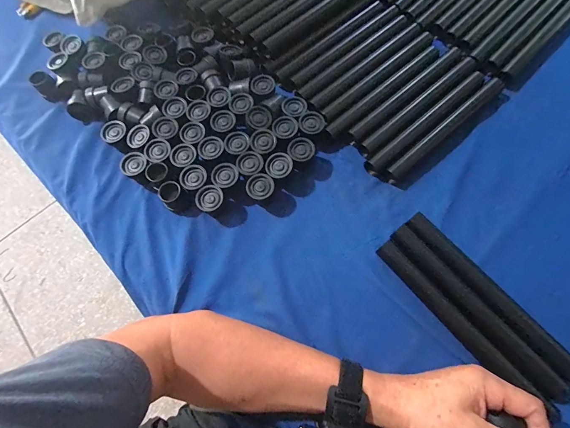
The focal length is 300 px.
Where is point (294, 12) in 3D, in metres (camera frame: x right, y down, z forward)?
(0.015, -0.326, 0.487)

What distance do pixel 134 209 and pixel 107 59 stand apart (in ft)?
0.865

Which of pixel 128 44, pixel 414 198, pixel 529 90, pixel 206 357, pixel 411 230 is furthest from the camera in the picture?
pixel 128 44

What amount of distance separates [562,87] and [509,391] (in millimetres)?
441

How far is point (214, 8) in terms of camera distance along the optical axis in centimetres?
49.4

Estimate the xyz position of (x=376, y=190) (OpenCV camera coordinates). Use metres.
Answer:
(0.123, -0.032, 0.404)

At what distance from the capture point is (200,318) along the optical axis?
0.302 meters

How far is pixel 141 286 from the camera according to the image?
1.245ft

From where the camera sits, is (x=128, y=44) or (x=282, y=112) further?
(x=128, y=44)

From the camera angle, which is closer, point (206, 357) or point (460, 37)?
point (206, 357)

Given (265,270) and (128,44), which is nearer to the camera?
(265,270)

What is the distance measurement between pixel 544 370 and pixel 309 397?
0.243 m

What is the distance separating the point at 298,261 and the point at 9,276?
4.403 ft

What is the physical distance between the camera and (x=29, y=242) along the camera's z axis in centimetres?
122.0

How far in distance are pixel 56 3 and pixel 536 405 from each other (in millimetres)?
904

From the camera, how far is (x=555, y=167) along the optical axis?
1.326 feet

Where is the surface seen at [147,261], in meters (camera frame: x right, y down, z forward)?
(-0.178, 0.062, 0.386)

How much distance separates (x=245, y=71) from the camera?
17.63 inches

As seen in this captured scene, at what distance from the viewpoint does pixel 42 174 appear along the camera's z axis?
0.439 metres

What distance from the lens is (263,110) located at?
1.393 feet

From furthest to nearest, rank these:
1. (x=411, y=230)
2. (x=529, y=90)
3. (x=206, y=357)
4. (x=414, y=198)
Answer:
(x=529, y=90)
(x=414, y=198)
(x=411, y=230)
(x=206, y=357)

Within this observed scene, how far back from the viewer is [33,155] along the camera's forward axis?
0.457 meters

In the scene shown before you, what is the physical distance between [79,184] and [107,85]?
0.517 feet
